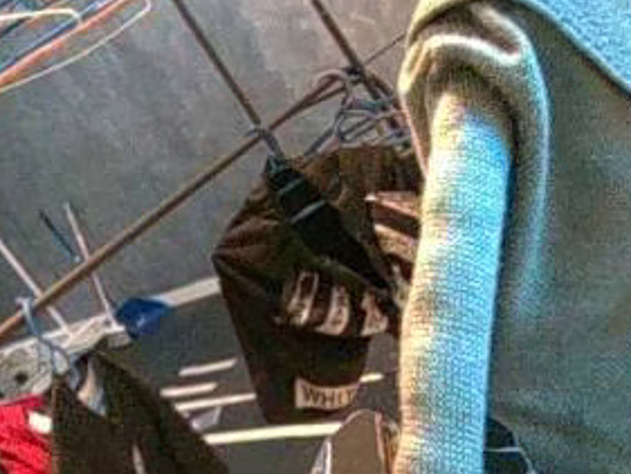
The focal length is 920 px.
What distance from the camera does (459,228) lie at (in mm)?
87

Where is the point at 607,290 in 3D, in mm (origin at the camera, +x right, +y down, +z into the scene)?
(35, 6, 108)

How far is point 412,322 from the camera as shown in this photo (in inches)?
3.40

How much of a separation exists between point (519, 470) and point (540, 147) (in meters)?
0.032

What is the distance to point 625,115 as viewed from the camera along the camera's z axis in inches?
3.94

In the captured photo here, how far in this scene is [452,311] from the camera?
83mm

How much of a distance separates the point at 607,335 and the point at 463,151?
34mm

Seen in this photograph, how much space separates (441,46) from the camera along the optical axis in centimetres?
9.4

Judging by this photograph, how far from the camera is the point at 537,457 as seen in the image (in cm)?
10.8

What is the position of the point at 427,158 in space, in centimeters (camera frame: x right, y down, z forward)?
(1.2, -0.8, 10.0)

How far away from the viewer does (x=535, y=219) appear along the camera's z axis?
0.097 meters

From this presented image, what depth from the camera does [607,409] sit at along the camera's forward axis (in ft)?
0.356
